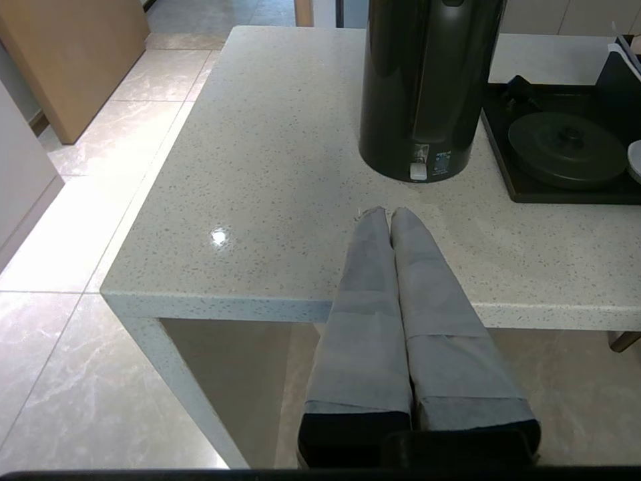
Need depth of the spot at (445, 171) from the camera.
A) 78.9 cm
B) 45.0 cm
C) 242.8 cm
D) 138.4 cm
B) 45.0 cm
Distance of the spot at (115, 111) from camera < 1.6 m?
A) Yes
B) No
B) No
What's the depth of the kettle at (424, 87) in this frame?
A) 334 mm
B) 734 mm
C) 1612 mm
A) 334 mm
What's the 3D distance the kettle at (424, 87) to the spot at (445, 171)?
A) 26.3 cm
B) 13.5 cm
B) 13.5 cm
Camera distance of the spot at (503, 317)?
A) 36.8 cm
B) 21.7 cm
A) 36.8 cm
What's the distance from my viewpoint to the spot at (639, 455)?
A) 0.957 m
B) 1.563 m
A) 0.957 m
